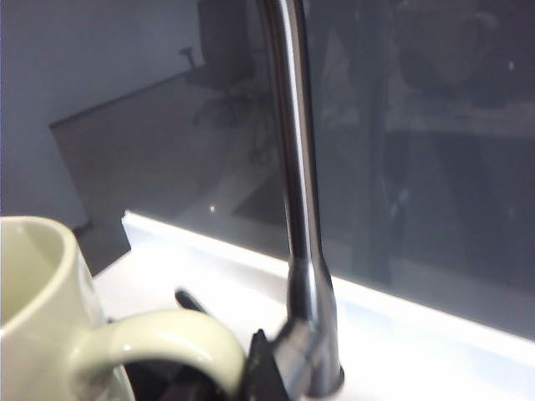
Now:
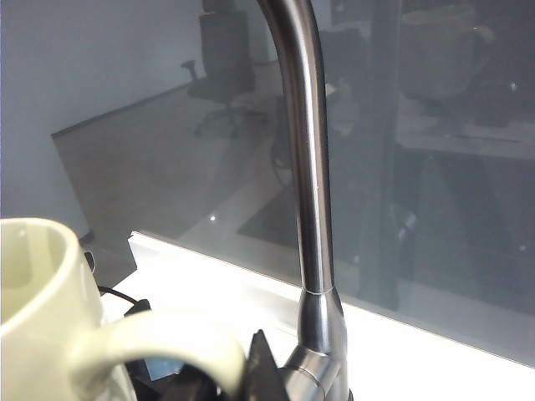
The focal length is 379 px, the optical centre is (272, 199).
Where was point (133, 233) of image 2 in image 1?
[126, 212]
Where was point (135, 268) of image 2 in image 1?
[129, 248]
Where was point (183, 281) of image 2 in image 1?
[176, 259]
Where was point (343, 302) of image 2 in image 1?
[333, 276]
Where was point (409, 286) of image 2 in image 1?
[398, 258]
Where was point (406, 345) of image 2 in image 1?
[396, 317]
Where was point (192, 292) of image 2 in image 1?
[185, 271]
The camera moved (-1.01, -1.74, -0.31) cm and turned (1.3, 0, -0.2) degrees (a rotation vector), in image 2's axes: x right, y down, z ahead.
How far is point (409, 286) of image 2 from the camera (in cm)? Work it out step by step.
Same point in image 1: (398, 258)
Lens distortion: small
Without the rotation = (398, 258) rotated by (-1.3, 0, 0.2) degrees = (398, 267)
Shift in y = 267 - 286 = -19 px
Pixels from centre = 267 - 199 = 68 px
Depth = (focal length * move down - pixels from centre * move ahead) / shift = (379 * (-1.74) - 68 * (-0.31)) / (-19) = (-659.46 - (-21.08)) / (-19) = -638.38 / (-19) = 33.6 cm
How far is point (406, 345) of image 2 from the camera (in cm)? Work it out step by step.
Same point in image 1: (396, 317)
Lens distortion: small
Without the rotation = (396, 317) rotated by (-1.3, 0, 0.2) degrees = (396, 327)
Shift in y = 327 - 345 = -18 px
Pixels from centre = 327 - 199 = 128 px
Depth = (focal length * move down - pixels from centre * move ahead) / shift = (379 * (-1.74) - 128 * (-0.31)) / (-18) = (-659.46 - (-39.68)) / (-18) = -619.78 / (-18) = 34.4 cm
